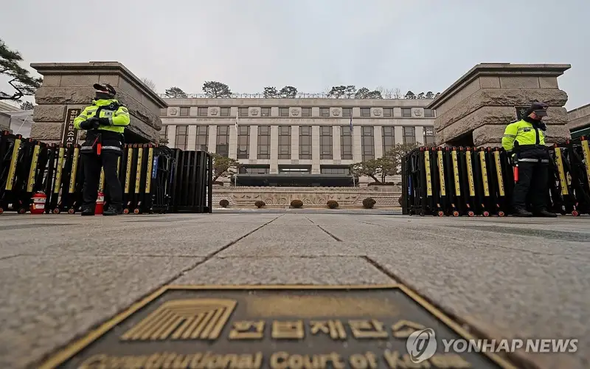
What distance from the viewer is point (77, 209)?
17.6ft

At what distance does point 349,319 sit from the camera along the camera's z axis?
0.50 meters

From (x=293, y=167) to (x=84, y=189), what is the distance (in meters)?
38.2

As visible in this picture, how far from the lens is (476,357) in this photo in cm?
40

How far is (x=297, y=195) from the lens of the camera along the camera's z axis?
25531 mm

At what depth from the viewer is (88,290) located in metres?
0.61

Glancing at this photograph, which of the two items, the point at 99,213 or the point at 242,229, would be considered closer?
the point at 242,229

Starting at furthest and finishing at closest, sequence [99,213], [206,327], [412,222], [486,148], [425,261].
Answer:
[486,148]
[99,213]
[412,222]
[425,261]
[206,327]

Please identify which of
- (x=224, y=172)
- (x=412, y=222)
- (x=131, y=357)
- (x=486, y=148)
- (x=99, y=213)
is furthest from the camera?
(x=224, y=172)

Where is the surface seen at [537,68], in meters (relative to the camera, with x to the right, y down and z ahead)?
(6.57, -3.15, 7.30)

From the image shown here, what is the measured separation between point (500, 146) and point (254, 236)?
7415mm

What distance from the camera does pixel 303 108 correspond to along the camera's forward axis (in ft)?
147

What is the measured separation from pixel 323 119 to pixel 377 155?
10.4 metres

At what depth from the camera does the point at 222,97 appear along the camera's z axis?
48156 millimetres

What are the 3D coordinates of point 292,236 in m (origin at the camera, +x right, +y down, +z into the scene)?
(-0.02, 0.33, 1.71)

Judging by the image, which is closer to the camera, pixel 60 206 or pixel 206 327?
pixel 206 327

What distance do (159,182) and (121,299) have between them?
5.91 meters

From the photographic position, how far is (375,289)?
0.66 meters

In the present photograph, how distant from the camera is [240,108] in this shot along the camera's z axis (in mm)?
44531

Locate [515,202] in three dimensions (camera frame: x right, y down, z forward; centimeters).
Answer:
(407, 33, 497)

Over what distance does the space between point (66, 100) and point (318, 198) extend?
20.6 meters

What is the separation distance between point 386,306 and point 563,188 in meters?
6.92

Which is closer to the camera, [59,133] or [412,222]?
[412,222]
